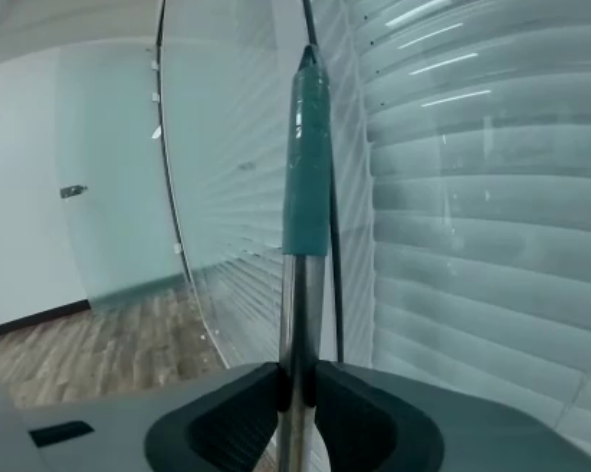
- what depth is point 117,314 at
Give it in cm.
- It's about 146.7 centimetres away.
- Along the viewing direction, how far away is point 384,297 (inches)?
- It's 6.2 inches away.
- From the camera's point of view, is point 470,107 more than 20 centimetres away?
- no
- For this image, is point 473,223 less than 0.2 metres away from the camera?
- yes
